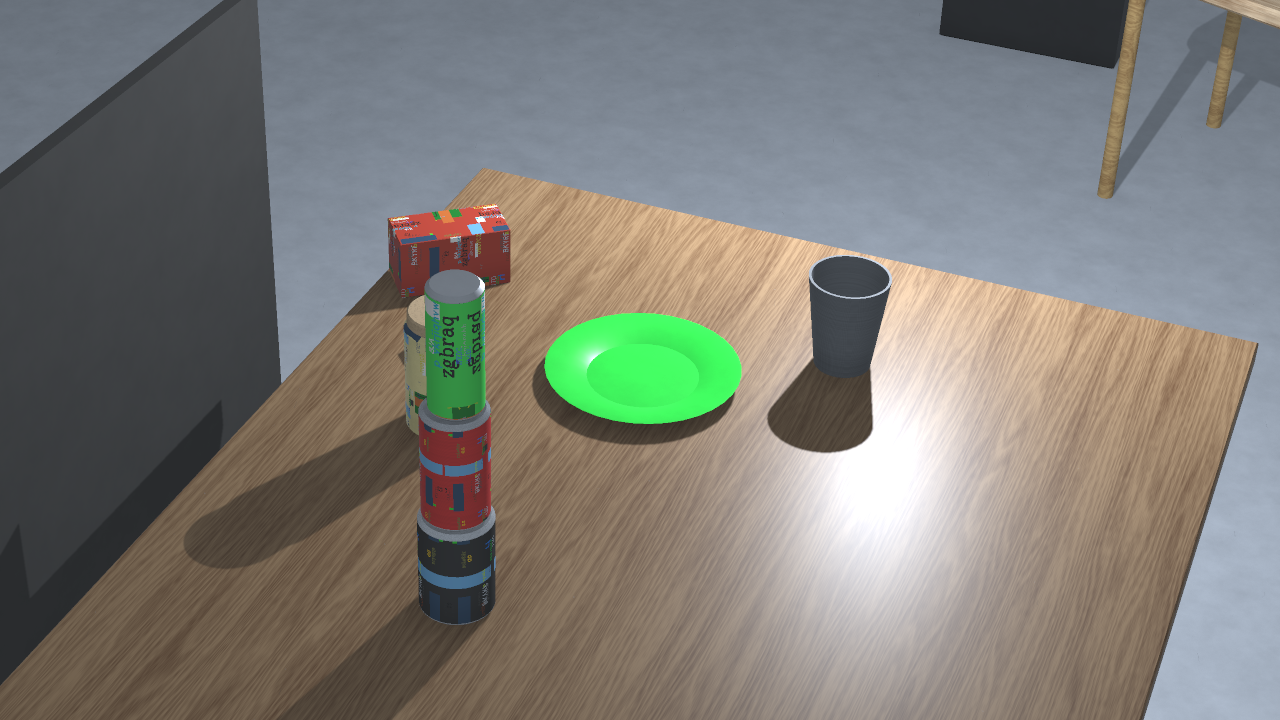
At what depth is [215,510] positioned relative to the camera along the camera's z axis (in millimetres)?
2370

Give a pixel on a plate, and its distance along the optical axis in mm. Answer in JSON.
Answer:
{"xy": [643, 368], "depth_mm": 2601}

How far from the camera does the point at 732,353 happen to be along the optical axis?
2.612 metres

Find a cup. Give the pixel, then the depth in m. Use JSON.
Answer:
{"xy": [846, 312], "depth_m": 2.545}

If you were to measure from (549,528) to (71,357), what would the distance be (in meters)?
0.720

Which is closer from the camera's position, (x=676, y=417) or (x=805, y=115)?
(x=676, y=417)

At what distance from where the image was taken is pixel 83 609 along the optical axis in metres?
2.236

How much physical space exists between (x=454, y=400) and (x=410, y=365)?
351 millimetres

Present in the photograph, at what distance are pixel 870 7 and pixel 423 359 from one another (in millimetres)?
2626

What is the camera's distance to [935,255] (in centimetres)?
402.8

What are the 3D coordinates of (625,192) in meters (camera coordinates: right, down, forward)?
(-0.026, -0.299, 4.172)

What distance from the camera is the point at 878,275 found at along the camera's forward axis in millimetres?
2596

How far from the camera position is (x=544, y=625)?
223.9 cm

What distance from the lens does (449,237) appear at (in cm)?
268.8

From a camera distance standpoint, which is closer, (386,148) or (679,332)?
(679,332)

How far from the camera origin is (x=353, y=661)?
2187mm

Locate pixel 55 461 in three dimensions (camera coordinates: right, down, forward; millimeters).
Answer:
(-694, 121, 2777)

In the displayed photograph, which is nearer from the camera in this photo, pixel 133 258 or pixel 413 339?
pixel 413 339

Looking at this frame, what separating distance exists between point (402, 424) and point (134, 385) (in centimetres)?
55.8
